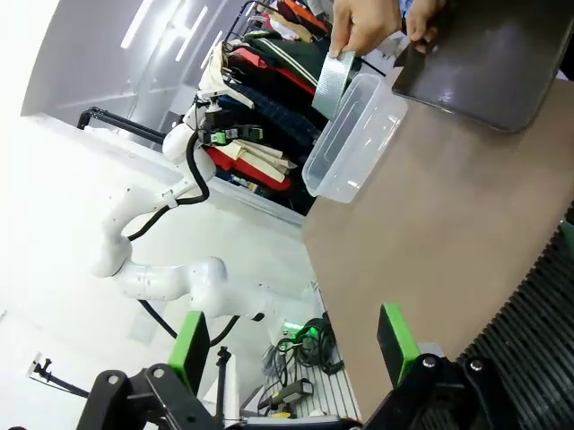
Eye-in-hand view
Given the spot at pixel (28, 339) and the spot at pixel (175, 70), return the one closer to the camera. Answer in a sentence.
The spot at pixel (28, 339) is in front.
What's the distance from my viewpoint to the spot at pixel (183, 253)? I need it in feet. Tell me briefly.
About 6.9ft.
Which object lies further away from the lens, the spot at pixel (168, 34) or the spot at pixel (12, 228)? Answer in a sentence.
The spot at pixel (168, 34) lies farther out.
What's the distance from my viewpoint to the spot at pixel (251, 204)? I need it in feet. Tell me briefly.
Approximately 7.3ft.
